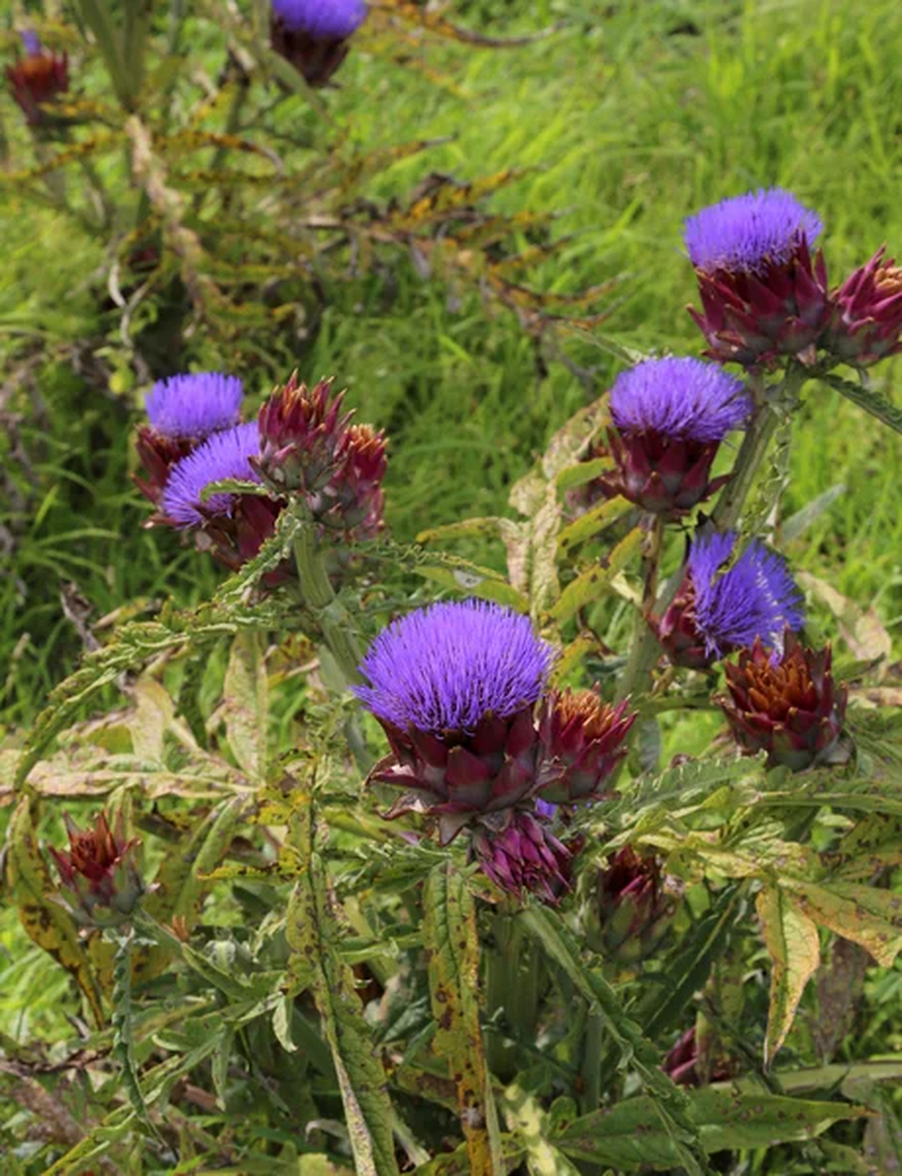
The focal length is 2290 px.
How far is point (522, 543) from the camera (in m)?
1.013
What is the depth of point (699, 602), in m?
0.924
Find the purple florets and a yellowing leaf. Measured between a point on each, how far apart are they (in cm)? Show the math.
Purple florets: at (453, 667), depth ≈ 78.3 cm
Yellowing leaf: at (785, 961), depth ≈ 85.7 cm
Offset in the image plane ≈ 16.8 cm
Depth offset = 85.7 - 78.3 = 7.4 cm
Straight-line distance = √(offset in the image plane² + depth offset²) = √(16.8² + 7.4²) = 18.4 cm
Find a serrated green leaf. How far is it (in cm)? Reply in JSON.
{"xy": [338, 1002], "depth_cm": 78.6}
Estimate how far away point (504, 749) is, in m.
0.796
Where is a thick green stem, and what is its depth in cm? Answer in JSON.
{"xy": [510, 992], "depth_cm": 96.2}
